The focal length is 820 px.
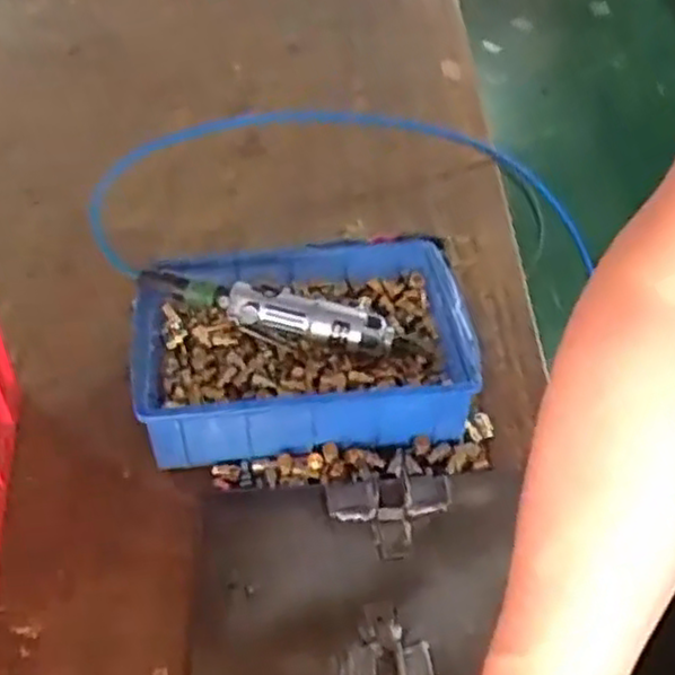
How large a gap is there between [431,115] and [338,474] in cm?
64.1

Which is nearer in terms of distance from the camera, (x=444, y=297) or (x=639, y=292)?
(x=639, y=292)

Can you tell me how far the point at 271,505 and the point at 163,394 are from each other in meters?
0.146

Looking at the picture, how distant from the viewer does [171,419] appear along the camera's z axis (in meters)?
0.657

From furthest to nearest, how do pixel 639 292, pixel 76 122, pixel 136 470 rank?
pixel 76 122 > pixel 136 470 > pixel 639 292

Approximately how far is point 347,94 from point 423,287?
0.526 m

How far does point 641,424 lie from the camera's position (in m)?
0.370

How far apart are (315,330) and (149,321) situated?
0.158 metres

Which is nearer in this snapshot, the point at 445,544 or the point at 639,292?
the point at 639,292

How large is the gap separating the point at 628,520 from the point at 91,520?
455mm

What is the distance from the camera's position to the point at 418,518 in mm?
663

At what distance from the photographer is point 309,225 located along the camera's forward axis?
3.337 ft

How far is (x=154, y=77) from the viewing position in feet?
4.081

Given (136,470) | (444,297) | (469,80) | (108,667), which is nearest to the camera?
(108,667)

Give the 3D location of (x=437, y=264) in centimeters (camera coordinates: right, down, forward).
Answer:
(9.8, -7.2, 80.8)

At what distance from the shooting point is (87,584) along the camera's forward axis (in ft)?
2.079

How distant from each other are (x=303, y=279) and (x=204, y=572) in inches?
12.22

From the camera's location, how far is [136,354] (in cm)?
75.1

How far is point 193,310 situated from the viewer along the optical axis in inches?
30.31

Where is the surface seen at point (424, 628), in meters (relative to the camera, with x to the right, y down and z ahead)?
(0.063, 0.211, 0.601)

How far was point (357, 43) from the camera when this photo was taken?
3.952 feet

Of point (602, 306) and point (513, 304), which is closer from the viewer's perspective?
point (602, 306)

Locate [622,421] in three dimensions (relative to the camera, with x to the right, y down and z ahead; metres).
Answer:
(0.127, 0.037, 0.369)
